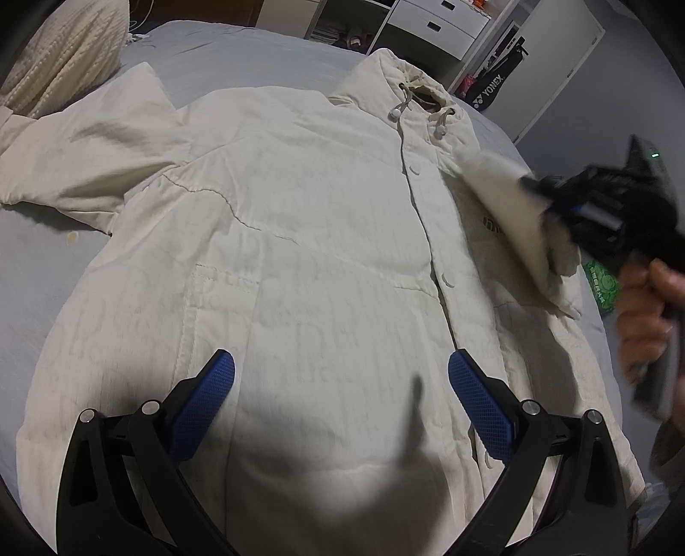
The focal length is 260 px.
[INFO] measured depth of the point at (299, 495): 8.3 cm
[INFO] measured depth of the point at (224, 143): 16.5 cm
[INFO] measured depth of the point at (448, 238): 22.6 cm
[INFO] measured depth of the point at (404, 122): 28.9 cm
